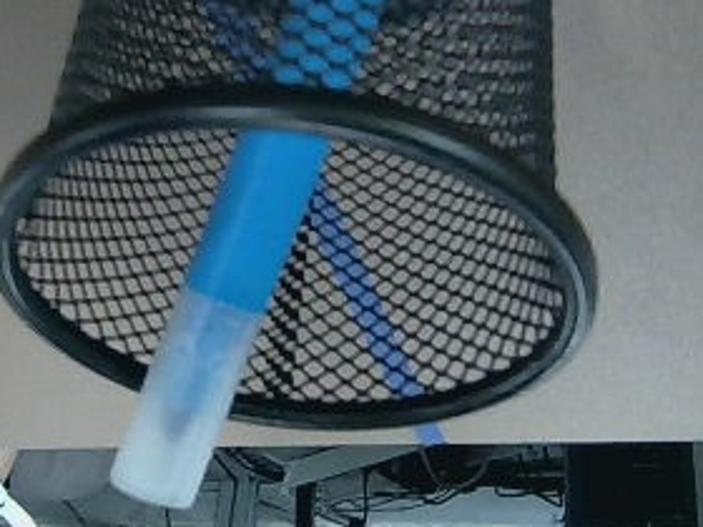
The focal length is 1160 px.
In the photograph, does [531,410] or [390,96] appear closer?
[390,96]

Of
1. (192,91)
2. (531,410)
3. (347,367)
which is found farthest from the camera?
(531,410)

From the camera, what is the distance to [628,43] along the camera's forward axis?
0.874ft

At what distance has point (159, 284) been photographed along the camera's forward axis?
0.215m

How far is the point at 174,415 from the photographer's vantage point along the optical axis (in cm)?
18.8

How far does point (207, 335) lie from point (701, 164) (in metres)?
0.163

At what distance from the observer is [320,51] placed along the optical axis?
0.157 metres

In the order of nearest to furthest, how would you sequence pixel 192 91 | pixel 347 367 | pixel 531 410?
pixel 192 91 → pixel 347 367 → pixel 531 410

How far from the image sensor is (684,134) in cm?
29.2

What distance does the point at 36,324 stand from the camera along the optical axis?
192 mm

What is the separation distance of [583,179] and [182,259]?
0.428 ft

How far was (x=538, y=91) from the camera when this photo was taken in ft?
0.581

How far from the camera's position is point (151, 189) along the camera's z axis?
0.706ft

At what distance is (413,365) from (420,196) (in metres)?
0.034

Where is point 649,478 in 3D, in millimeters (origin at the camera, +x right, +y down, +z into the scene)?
(373, 272, 1516)

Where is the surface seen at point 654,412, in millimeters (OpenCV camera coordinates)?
(106, 53, 421)

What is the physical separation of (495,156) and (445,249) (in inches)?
2.84

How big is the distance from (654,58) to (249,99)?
0.505 feet

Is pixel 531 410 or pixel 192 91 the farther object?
pixel 531 410

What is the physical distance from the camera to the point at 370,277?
225 mm

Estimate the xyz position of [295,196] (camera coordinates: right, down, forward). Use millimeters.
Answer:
(-9, -11, 188)

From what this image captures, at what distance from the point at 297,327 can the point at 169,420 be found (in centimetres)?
4.1
